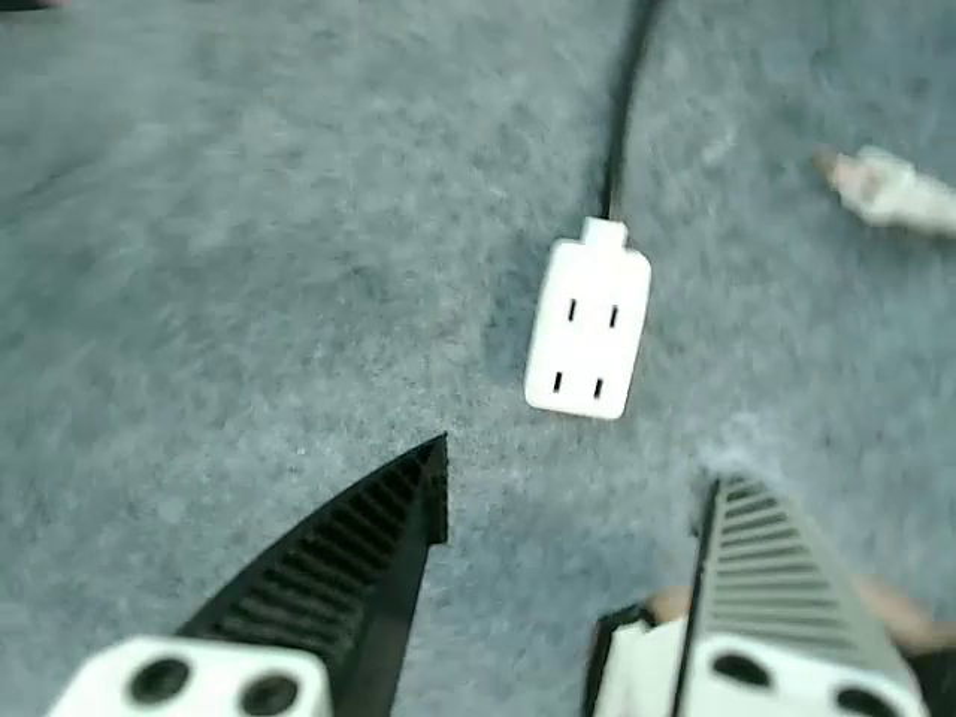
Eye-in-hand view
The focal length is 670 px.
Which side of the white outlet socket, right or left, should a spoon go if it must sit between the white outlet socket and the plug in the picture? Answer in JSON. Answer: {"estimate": "right"}
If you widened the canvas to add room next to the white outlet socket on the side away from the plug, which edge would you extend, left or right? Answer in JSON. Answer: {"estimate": "left"}
